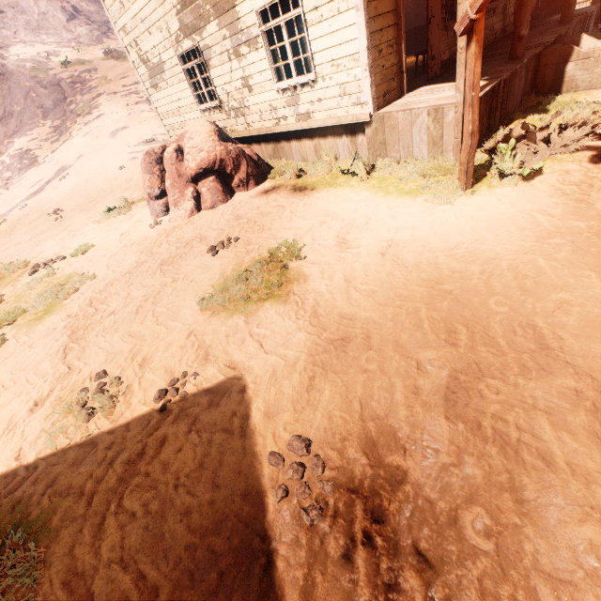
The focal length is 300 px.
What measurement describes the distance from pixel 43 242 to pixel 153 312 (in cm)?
835

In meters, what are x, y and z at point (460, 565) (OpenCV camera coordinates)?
(0.89, 1.48, 1.68)

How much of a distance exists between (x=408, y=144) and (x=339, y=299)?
14.6 feet

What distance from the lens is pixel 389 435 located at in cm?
232

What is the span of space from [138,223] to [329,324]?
297 inches

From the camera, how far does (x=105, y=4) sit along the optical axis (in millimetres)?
10117

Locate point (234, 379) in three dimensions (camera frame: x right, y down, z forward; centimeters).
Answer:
(-69, 82, 312)

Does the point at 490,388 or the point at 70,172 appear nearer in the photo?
the point at 490,388

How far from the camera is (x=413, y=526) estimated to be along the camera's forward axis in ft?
6.12

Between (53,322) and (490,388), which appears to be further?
(53,322)

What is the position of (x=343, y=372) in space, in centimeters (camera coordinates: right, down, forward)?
(41, 68, 287)

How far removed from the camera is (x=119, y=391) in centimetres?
350

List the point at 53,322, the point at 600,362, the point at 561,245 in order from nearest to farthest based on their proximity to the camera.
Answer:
the point at 600,362
the point at 561,245
the point at 53,322

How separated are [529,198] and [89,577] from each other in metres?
6.15

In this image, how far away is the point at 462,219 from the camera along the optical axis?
4238 mm

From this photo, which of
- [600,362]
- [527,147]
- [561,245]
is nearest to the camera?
[600,362]

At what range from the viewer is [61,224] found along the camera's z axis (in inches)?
439

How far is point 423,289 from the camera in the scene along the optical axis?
3398 mm

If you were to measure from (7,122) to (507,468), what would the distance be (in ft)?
124

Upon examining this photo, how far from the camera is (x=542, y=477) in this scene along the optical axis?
187 cm

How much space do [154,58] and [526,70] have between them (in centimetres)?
1098

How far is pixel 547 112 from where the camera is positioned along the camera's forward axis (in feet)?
20.9
